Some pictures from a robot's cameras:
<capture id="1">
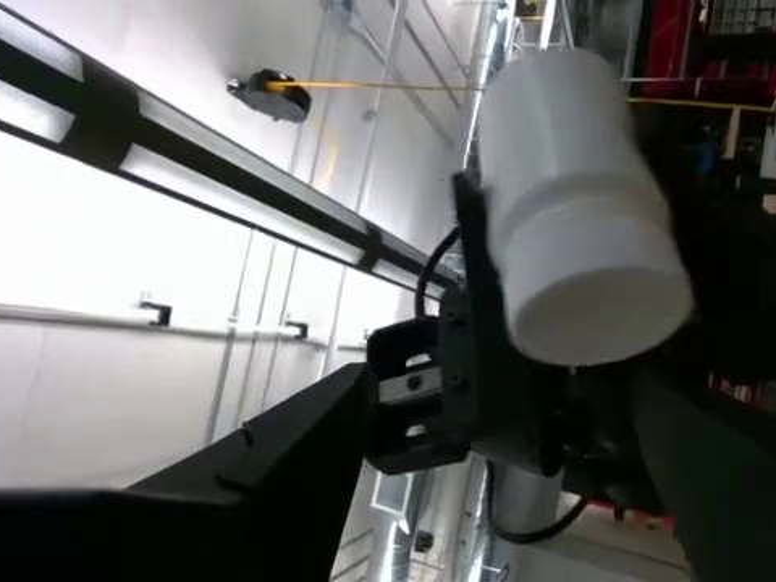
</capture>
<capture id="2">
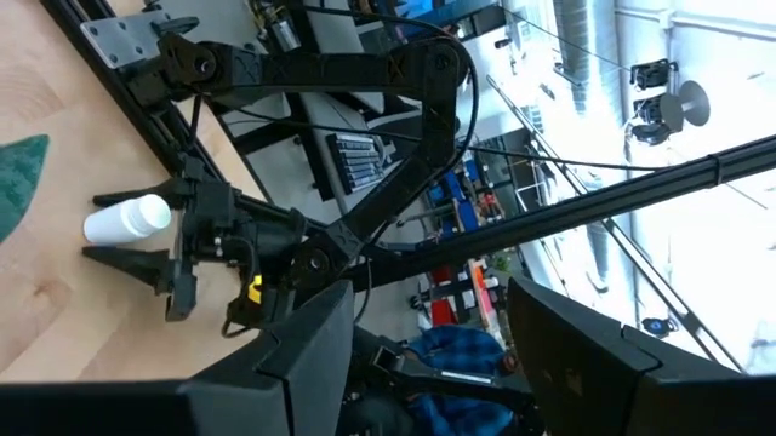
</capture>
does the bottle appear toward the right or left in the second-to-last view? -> right
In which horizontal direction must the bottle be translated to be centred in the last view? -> right
